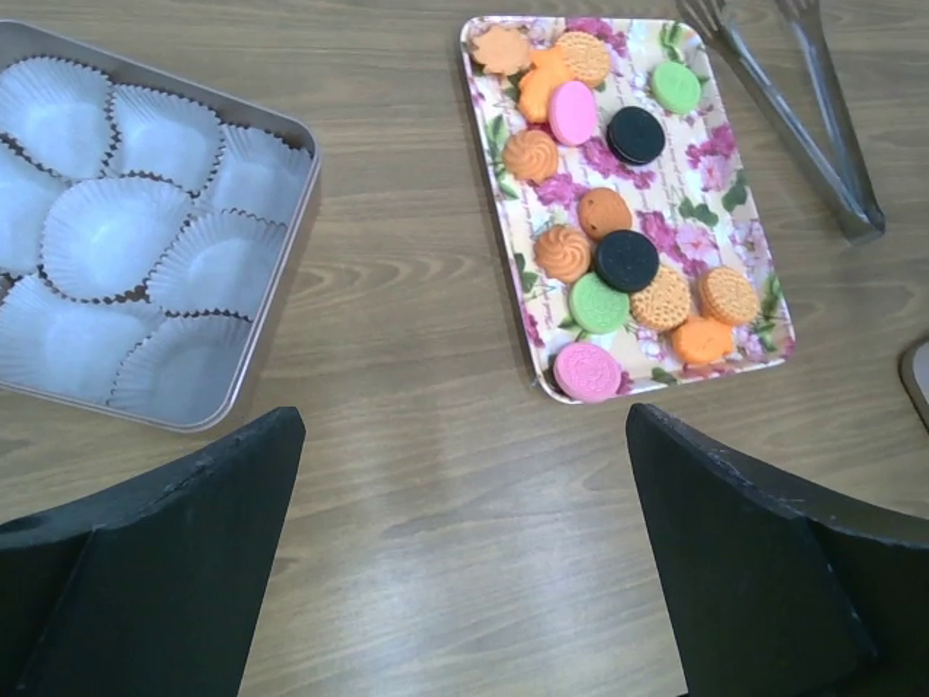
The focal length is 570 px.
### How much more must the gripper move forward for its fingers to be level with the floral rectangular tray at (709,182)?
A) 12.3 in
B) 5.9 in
A)

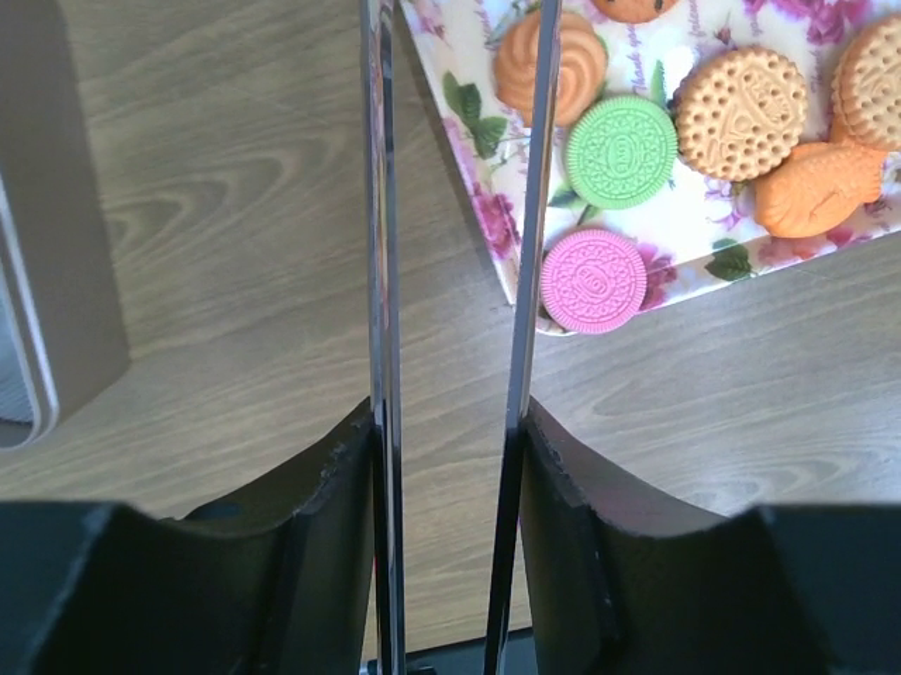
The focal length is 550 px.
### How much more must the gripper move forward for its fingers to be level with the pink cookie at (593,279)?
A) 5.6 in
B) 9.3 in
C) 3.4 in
C)

